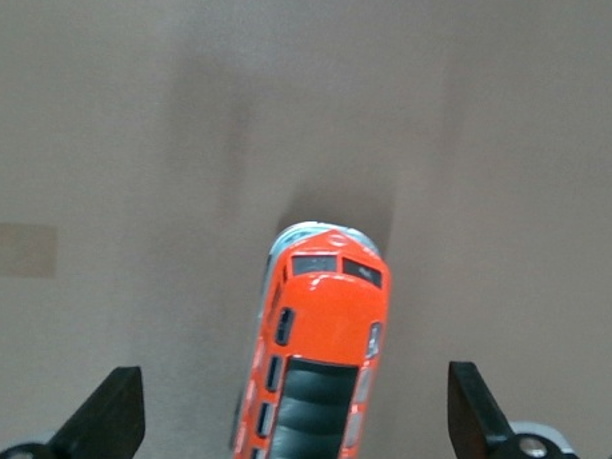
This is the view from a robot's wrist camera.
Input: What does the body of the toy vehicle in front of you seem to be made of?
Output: It seems to be made of hard, glossy painted metal or plastic.
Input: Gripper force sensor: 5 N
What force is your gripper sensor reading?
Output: 5 N
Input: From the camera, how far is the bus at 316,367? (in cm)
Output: 18.6 cm
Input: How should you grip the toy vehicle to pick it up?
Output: Gently, by its two long sides.
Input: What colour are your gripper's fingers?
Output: Your gripper's fingers are black.
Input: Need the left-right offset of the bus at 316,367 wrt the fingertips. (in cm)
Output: Right by 0.5 cm
